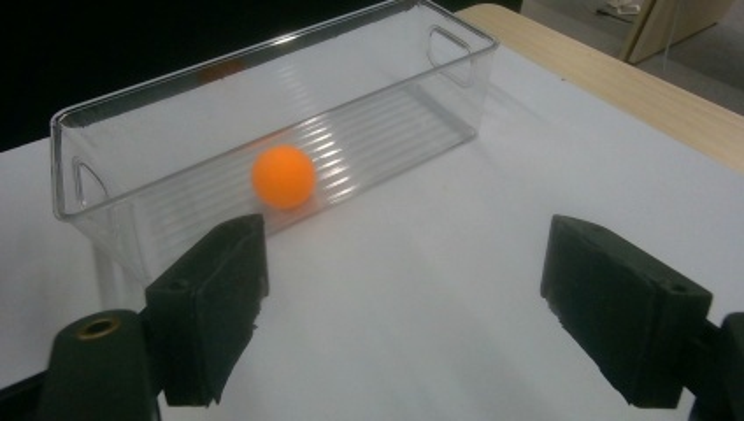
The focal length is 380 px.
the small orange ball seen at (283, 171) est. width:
3.8 centimetres
